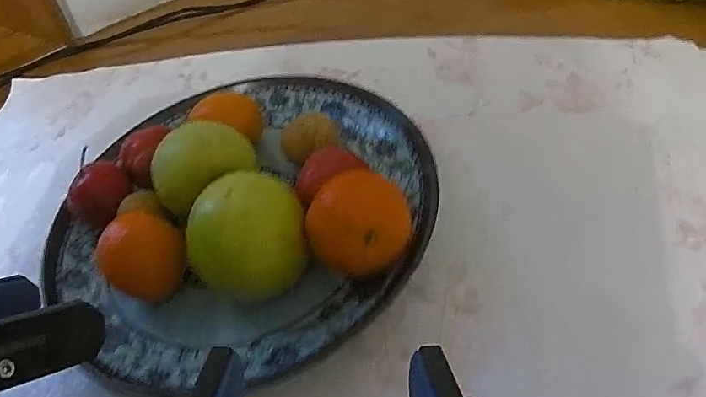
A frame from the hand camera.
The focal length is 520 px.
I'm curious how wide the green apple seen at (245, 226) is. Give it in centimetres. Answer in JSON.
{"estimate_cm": 4.1}
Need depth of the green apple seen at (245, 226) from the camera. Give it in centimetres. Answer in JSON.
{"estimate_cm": 16.8}
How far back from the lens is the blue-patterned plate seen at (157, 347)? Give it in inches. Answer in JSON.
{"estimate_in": 7.3}
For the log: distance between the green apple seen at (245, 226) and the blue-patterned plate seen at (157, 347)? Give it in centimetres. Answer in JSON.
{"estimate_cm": 6.2}
